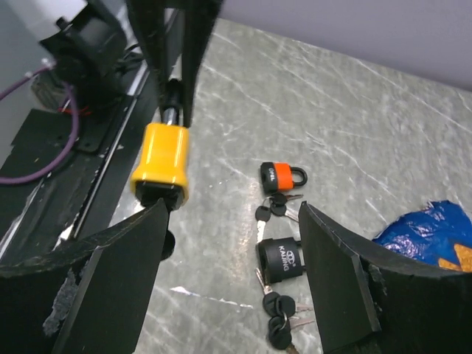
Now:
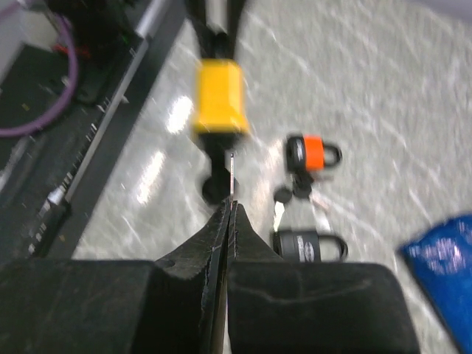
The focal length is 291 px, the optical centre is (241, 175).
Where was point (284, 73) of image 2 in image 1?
[252, 116]
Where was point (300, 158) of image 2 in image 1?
[273, 182]
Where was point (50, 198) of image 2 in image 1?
[62, 236]
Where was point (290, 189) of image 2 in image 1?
[268, 207]
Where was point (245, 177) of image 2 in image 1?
[230, 202]
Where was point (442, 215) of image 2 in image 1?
[395, 217]
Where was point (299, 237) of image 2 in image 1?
[281, 247]
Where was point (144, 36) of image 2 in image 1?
[135, 96]
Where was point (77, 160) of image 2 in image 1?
[85, 201]
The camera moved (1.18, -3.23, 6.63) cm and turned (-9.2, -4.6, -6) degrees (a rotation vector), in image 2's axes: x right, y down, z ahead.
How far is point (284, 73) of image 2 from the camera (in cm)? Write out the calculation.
Same point in image 1: (252, 116)
Lens distortion: small
Corrected for the turn = (252, 116) rotated by (9.2, 4.6, 6) degrees = (286, 68)
Disparity in y = 68 − 73 = -5 px, too small to triangulate
Depth ≈ 40.3 cm
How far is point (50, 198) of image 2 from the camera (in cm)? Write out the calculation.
Same point in image 1: (62, 236)
Lens distortion: small
Corrected for the turn = (62, 236) rotated by (9.2, 4.6, 6) degrees = (92, 170)
Disparity in x = 92 − 50 = 42 px
Pixels from centre = 92 − 241 = -149 px
Depth = (focal length × move right − pixels from centre × move ahead) ÷ disparity = (291 × 1.18 − (-149) × 6.63) ÷ 42 = (343.38 − (-987.87)) ÷ 42 = 1331.25 ÷ 42 = 31.7 cm
